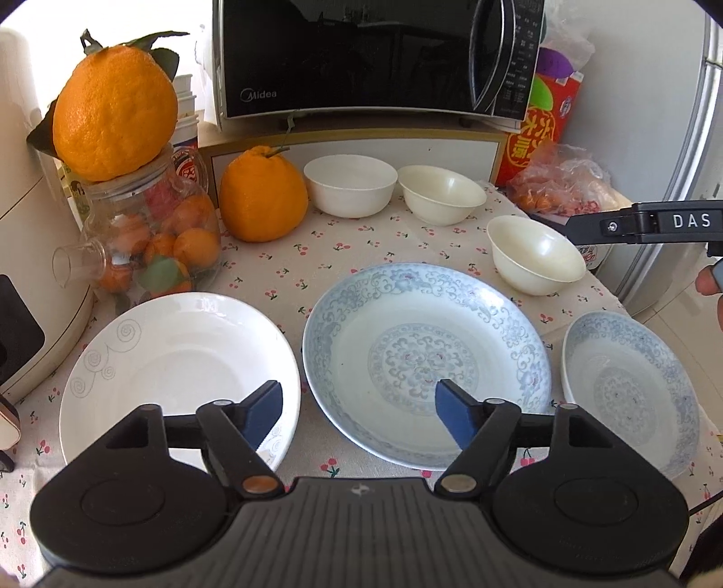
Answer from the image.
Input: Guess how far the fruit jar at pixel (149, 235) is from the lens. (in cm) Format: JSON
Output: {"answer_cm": 22.4}
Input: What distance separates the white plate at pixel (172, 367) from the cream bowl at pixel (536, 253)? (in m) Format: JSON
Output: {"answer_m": 0.379}
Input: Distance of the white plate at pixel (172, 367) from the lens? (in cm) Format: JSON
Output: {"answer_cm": 21.8}
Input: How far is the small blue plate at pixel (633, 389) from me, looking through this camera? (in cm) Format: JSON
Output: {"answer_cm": 22.3}
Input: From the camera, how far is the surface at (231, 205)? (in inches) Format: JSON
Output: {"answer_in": 11.8}
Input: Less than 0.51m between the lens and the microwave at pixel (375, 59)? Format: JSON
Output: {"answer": true}
